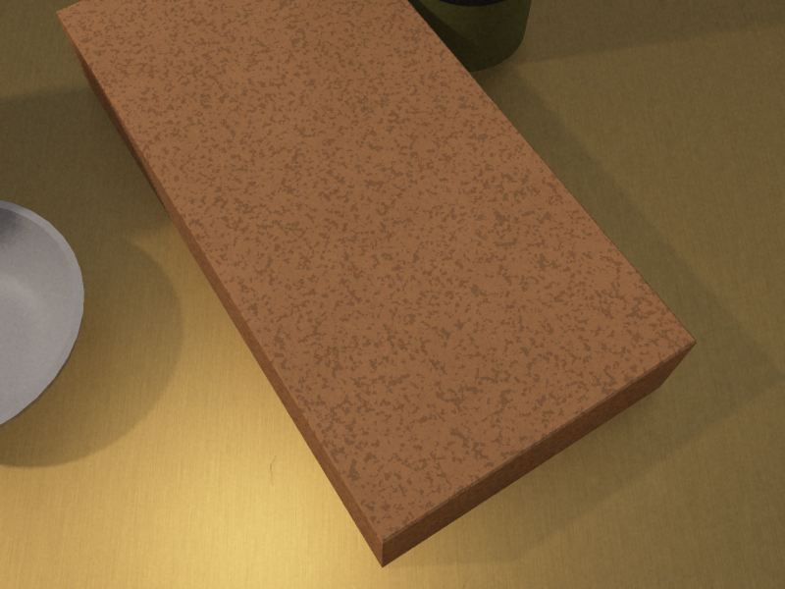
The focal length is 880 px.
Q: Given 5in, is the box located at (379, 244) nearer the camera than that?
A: No
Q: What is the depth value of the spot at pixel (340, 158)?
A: The spot at pixel (340, 158) sits about 12.5in away.
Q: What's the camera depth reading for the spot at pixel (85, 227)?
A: I'd estimate 14.0in.
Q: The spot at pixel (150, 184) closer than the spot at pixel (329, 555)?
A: No
